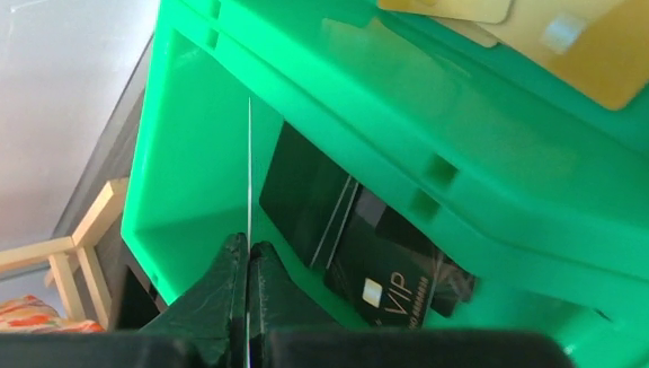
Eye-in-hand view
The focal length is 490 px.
From where the picture was taken, the point at (458, 167) is about 104 mm away.
In camera coordinates, the point at (544, 174) has a depth of 109 mm.
The vector from the point at (447, 194) to the point at (517, 198) has a length of 13 mm.
The distance between the lens and the point at (259, 122) is 225 mm.
The distance from the camera to the point at (266, 171) is 250 mm.
